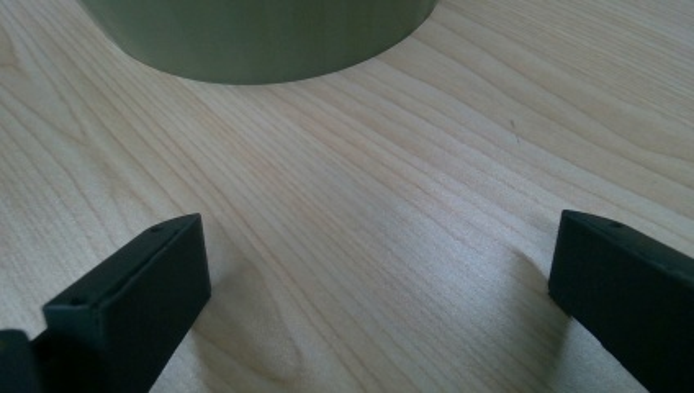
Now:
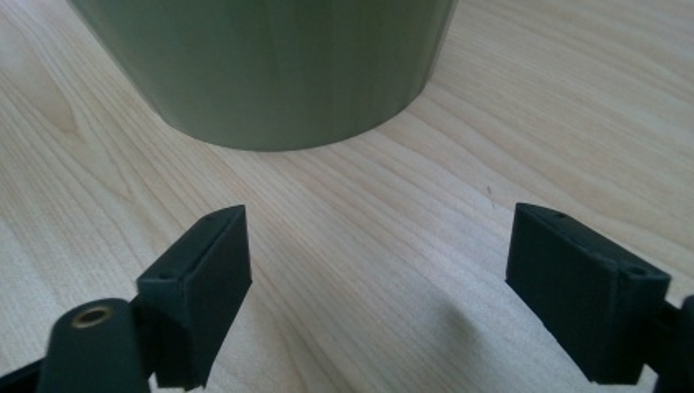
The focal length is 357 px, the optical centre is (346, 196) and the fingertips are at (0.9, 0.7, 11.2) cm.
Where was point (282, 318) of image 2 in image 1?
[270, 275]
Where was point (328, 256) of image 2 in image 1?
[323, 202]
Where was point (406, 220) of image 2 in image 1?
[417, 159]
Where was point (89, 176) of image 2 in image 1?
[33, 115]
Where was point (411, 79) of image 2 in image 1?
[417, 2]
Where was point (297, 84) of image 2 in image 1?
out of view
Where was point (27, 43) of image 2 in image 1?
out of view
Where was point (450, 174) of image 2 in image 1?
[467, 107]
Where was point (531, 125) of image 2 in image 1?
[558, 50]
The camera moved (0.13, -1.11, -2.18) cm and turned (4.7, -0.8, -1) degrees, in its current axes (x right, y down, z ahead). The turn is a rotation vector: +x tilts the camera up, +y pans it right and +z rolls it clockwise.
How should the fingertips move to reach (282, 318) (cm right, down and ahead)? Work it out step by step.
Match in image 1: (270, 275)
Lens distortion: small
Corrected for the turn = (270, 275) rotated by (-4.7, 0.8, 1) degrees = (272, 305)
Parallax in y = 305 - 318 = -13 px
Pixels from centre = 305 - 196 = 109 px
Depth = (focal length * move down - pixels from centre * move ahead) / parallax = (357 * (-1.11) - 109 * (-2.18)) / (-13) = (-396.27 - (-237.62)) / (-13) = -158.65 / (-13) = 12.2 cm
Right of the camera = (x - centre x) * depth / focal length = (282 - 346) * 12.2 / 357 = -2.2 cm
Down from the camera = (y - centre y) * depth / focal length = (318 - 196) * 12.2 / 357 = 4.2 cm
From the fingertips = (right, down, depth) - fingertips = (-2.2, 4.2, 12.2) - (0.9, 0.7, 11.2) = (-3.1, 3.5, 1.0) cm
If I closed now, would that point be between the fingertips? no
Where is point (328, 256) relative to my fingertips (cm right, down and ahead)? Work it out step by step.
Match in image 1: (323, 202)
Lens distortion: small
Corrected for the turn = (323, 202) rotated by (-4.7, 0.8, 1) degrees = (328, 231)
Parallax in y = 231 - 256 = -25 px
Pixels from centre = 231 - 196 = 35 px
Depth = (focal length * move down - pixels from centre * move ahead) / parallax = (357 * (-1.11) - 35 * (-2.18)) / (-25) = (-396.27 - (-76.3)) / (-25) = -319.97 / (-25) = 12.8 cm
Right of the camera = (x - centre x) * depth / focal length = (328 - 346) * 12.8 / 357 = -0.6 cm
Down from the camera = (y - centre y) * depth / focal length = (256 - 196) * 12.8 / 357 = 2.2 cm
From the fingertips = (right, down, depth) - fingertips = (-0.6, 2.2, 12.8) - (0.9, 0.7, 11.2) = (-1.5, 1.5, 1.6) cm
If I closed now, would that point be between the fingertips? no
